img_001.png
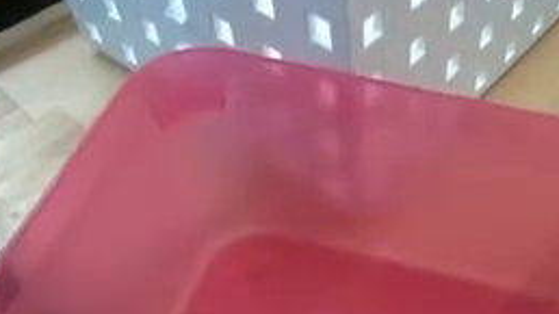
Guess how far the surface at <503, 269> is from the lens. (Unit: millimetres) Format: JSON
{"result_mm": 204}

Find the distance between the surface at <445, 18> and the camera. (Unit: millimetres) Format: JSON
{"result_mm": 208}

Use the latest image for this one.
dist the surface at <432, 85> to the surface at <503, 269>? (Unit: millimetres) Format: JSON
{"result_mm": 63}

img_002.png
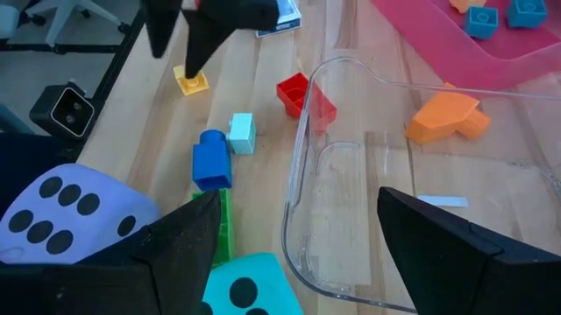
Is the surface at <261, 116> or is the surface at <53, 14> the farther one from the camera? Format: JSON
{"result": "surface at <53, 14>"}

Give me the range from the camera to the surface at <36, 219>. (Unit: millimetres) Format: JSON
{"result_mm": 204}

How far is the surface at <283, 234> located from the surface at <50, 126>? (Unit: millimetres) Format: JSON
{"result_mm": 288}

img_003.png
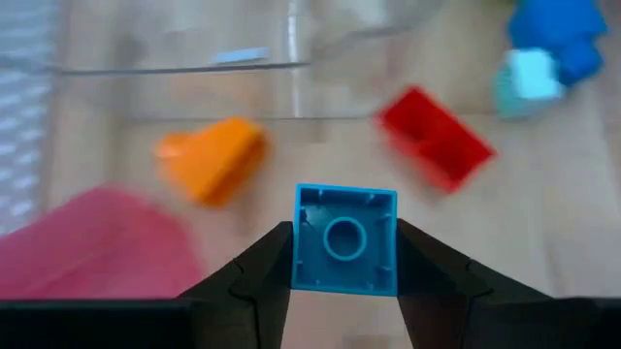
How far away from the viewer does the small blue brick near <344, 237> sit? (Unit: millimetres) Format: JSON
{"result_mm": 100}

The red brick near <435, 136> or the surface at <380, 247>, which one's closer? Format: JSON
{"result": "surface at <380, 247>"}

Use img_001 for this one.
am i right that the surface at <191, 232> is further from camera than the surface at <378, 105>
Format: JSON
{"result": true}

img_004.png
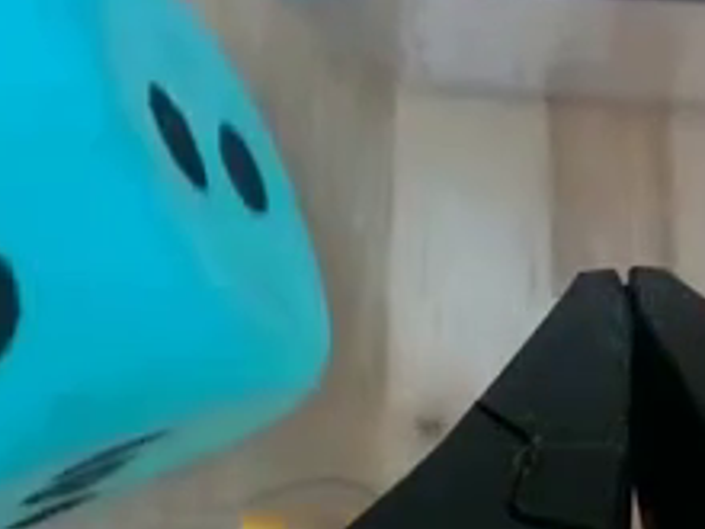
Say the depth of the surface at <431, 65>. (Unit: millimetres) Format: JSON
{"result_mm": 211}

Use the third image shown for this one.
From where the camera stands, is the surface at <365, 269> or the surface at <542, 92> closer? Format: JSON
{"result": "surface at <365, 269>"}

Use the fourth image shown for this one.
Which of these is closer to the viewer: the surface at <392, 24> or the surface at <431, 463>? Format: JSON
{"result": "surface at <431, 463>"}

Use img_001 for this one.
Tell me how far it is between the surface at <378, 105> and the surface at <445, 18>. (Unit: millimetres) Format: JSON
{"result_mm": 46}

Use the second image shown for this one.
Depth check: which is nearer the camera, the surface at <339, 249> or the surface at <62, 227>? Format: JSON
{"result": "surface at <62, 227>"}

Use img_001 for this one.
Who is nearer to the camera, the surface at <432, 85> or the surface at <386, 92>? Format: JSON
{"result": "surface at <386, 92>"}

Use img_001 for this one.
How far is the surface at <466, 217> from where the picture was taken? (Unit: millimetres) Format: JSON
{"result_mm": 196}

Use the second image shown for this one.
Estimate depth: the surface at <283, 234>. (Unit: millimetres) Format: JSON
{"result_mm": 158}

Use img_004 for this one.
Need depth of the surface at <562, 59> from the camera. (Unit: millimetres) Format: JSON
{"result_mm": 203}

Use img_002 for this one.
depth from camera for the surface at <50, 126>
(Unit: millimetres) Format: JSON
{"result_mm": 295}

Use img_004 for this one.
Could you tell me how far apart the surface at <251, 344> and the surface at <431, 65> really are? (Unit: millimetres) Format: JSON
{"result_mm": 80}

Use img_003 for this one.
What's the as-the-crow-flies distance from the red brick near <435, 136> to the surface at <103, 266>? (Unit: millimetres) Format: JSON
{"result_mm": 244}

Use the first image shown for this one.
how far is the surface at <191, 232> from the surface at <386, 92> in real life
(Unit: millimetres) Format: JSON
{"result_mm": 79}

